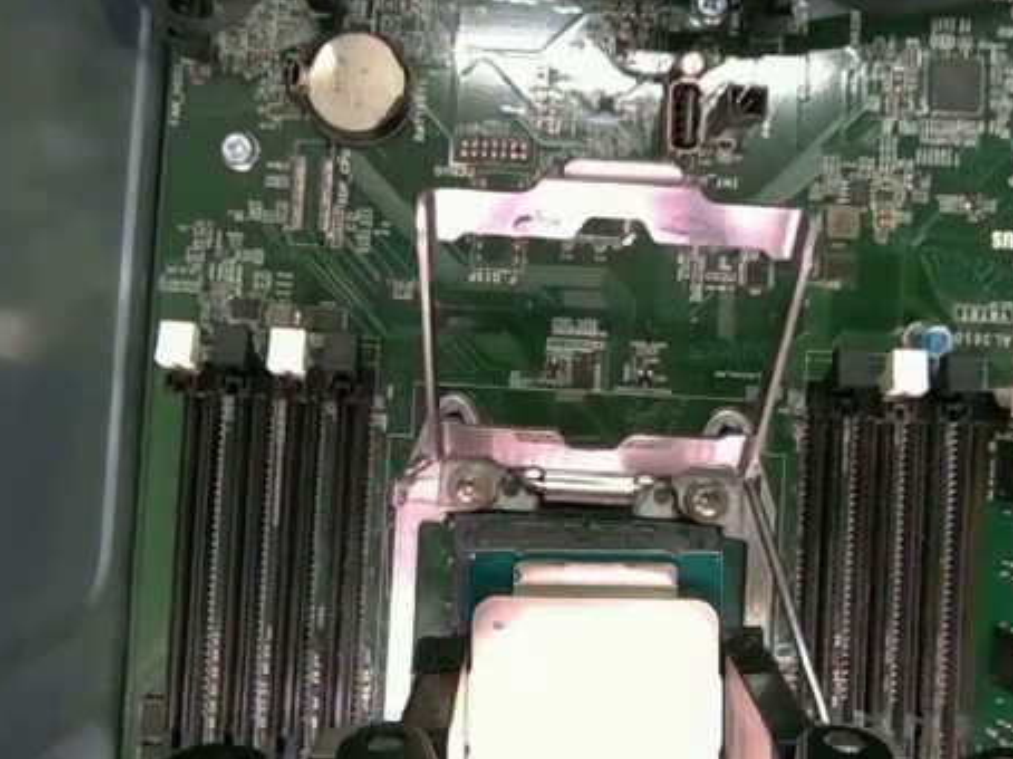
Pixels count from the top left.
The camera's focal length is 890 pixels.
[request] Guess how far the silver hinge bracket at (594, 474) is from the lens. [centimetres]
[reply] 17.1 cm from the camera.
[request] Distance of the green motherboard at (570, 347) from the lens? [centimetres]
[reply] About 18.0 cm.
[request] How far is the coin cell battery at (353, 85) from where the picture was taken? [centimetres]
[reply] That's 17.5 cm.
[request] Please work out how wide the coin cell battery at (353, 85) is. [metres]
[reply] It's about 0.021 m across.
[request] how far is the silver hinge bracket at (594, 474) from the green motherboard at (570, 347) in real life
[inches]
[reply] The distance is about 1.0 in.
